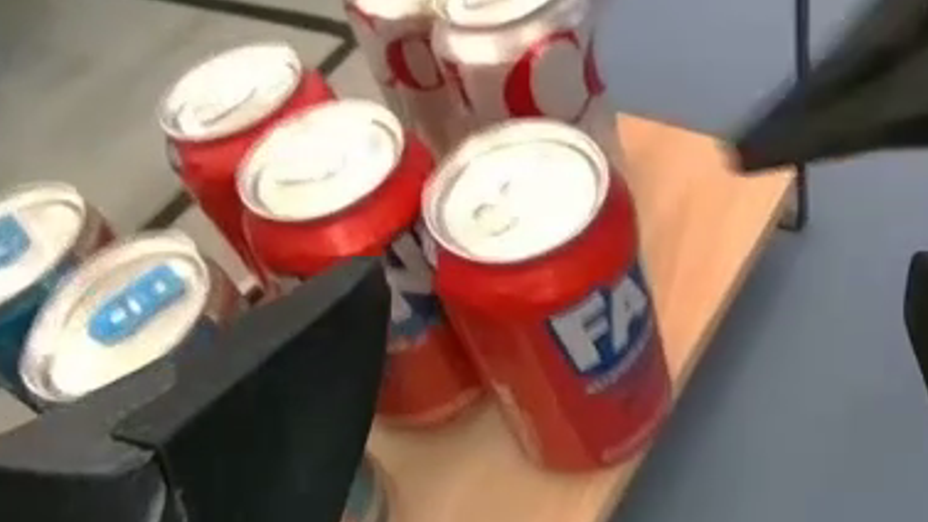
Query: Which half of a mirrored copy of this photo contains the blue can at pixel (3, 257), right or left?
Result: Right.
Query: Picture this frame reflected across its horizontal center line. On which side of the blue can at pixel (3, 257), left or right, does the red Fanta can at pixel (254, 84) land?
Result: Right.
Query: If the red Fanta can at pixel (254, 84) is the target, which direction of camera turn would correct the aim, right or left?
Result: Left.
